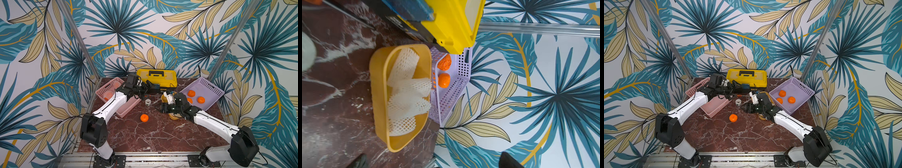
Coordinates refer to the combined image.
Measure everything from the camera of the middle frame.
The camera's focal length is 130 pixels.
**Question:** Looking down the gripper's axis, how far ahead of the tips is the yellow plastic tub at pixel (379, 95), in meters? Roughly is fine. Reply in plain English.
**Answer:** In the gripper's forward direction, the gap from the tips to the yellow plastic tub at pixel (379, 95) measures 0.17 m.

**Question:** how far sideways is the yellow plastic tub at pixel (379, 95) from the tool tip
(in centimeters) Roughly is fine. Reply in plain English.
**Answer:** The sideways correction needed to align the end effector with the yellow plastic tub at pixel (379, 95) is 11 cm left.

